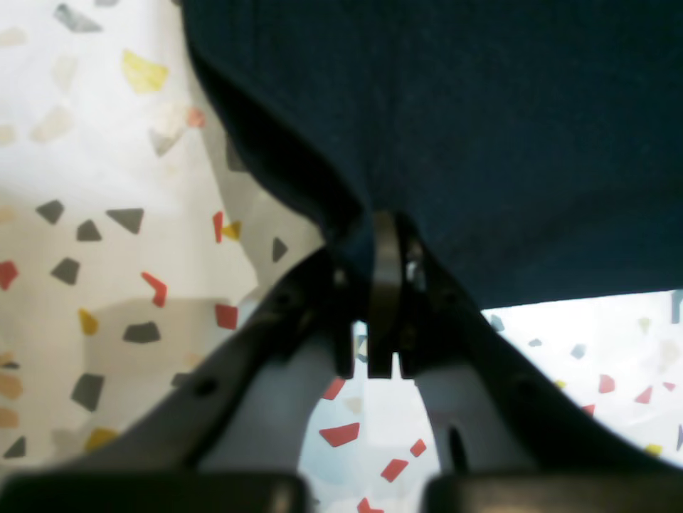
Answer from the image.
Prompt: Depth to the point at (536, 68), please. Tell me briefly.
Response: Approximately 128mm.

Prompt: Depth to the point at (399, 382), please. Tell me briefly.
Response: Approximately 143mm.

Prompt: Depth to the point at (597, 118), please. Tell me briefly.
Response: Approximately 134mm.

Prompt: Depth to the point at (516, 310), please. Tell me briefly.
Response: Approximately 139mm.

